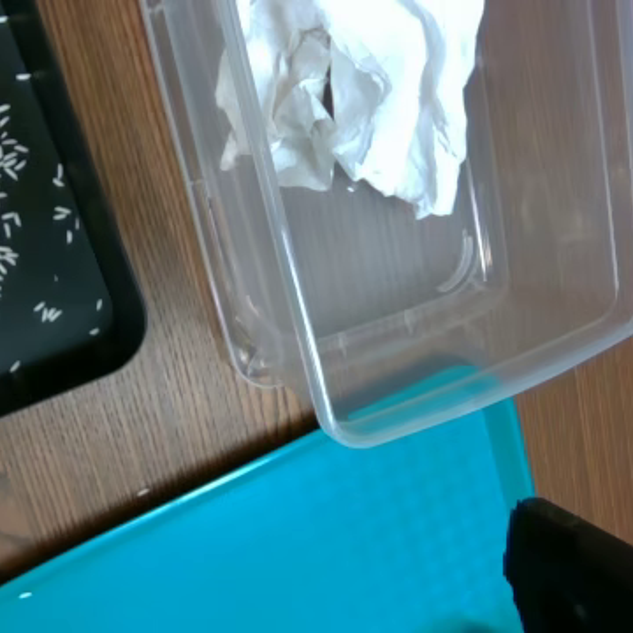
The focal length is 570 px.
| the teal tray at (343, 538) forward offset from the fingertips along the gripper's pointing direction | 0.188 metres |
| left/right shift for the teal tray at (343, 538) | right 0.066 metres |
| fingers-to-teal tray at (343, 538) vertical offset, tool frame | down 0.207 metres |
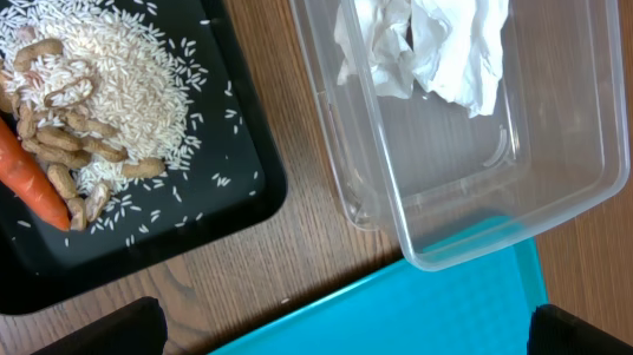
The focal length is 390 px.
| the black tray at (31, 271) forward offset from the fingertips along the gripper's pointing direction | 0.126 metres |
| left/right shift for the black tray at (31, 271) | left 0.207 metres |
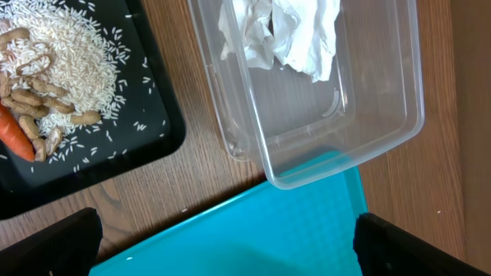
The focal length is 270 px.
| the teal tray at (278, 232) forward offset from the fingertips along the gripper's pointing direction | 0.188 metres |
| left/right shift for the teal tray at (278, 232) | right 0.066 metres |
